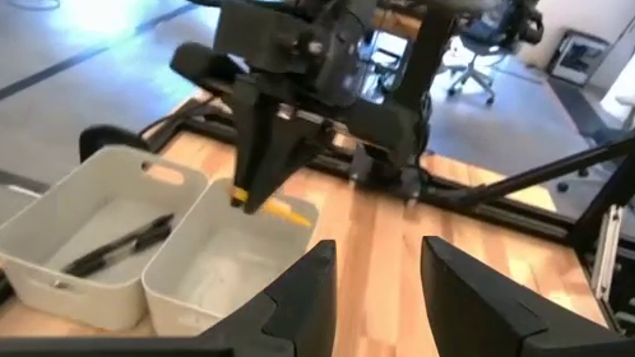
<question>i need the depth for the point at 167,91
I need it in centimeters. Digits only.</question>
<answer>254.8</answer>
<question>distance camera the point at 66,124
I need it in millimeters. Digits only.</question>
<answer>2082</answer>
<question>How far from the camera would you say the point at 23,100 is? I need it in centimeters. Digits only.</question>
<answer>217.2</answer>
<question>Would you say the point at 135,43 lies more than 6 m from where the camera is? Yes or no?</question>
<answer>No.</answer>
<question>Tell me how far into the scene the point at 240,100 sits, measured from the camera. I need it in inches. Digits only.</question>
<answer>11.0</answer>
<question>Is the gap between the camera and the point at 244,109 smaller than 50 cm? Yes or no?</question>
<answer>Yes.</answer>
